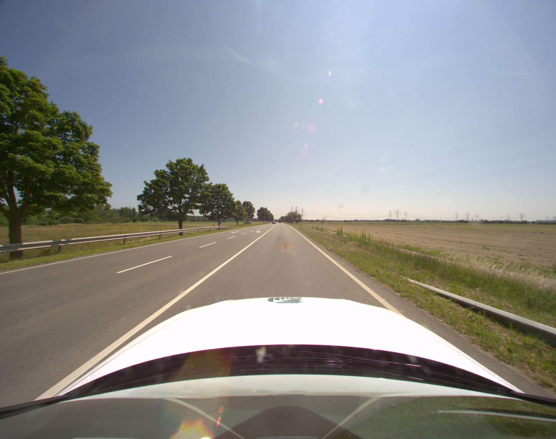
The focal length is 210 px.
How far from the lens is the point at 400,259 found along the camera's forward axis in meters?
7.51

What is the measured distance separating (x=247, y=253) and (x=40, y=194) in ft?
38.0

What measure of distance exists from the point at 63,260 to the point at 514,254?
28.2m

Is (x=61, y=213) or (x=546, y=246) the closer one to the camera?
(x=61, y=213)

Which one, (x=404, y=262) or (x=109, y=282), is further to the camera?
(x=404, y=262)

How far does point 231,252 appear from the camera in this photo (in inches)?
394

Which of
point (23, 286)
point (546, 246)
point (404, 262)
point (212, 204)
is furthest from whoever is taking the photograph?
point (212, 204)

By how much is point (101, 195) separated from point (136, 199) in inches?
487

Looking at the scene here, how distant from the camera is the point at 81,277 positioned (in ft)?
19.1

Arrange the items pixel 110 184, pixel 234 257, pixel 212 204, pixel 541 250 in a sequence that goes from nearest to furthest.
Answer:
1. pixel 234 257
2. pixel 110 184
3. pixel 541 250
4. pixel 212 204

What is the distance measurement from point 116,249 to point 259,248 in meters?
8.46

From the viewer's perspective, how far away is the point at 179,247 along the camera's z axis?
12292 millimetres

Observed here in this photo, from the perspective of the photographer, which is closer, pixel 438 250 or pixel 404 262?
pixel 404 262

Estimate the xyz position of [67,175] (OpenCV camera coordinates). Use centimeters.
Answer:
(-989, -197, 959)

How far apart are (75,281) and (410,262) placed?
9.72 meters

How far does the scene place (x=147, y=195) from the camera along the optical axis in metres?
22.8

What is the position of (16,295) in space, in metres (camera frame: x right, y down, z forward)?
(-5.63, 1.63, 4.41)

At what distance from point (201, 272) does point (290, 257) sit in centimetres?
348

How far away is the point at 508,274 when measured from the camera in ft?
21.5

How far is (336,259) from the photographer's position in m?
7.82

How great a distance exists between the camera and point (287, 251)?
10122 millimetres

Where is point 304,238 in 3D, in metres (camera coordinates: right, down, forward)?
(1.89, 1.63, 17.48)

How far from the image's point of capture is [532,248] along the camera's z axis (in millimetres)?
19470
